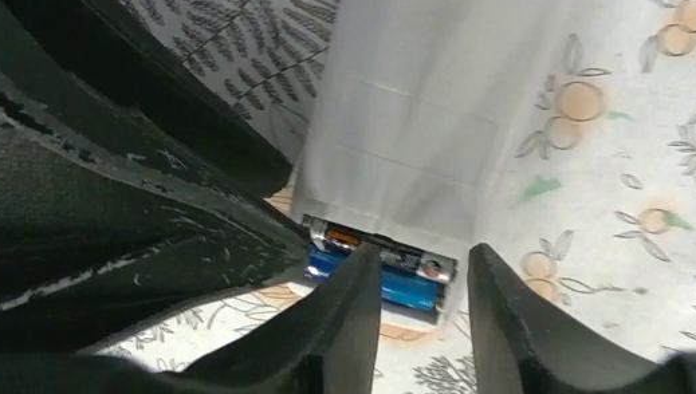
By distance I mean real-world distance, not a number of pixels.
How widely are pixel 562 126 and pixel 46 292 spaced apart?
128mm

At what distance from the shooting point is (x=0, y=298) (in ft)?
0.354

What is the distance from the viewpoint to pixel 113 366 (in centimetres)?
3.7

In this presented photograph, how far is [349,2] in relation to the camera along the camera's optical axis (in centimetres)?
13.8

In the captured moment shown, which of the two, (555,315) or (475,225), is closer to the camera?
(555,315)

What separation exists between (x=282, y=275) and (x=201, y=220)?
33mm

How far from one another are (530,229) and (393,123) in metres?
0.056

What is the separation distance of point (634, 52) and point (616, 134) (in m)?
0.023

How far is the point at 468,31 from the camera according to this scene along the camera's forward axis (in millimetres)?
134

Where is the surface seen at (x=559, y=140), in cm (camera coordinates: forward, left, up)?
(15.7, -6.0, 1.6)

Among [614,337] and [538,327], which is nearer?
[538,327]

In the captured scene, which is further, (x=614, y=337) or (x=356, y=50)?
(x=614, y=337)

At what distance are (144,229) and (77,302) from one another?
19 millimetres

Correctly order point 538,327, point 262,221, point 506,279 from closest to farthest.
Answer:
point 538,327
point 506,279
point 262,221

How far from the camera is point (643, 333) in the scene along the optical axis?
173 mm

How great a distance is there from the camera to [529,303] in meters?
0.099

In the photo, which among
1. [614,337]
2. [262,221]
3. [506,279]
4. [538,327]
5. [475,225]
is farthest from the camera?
[614,337]

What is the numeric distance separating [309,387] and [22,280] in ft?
0.213

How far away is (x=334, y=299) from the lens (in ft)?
0.349

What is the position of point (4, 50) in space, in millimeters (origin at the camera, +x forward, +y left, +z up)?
(80, 44, 19)

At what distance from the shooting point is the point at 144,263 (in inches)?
4.95

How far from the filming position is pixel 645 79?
14.7cm

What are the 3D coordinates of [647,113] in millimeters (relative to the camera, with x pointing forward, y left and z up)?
(150, -82, 23)
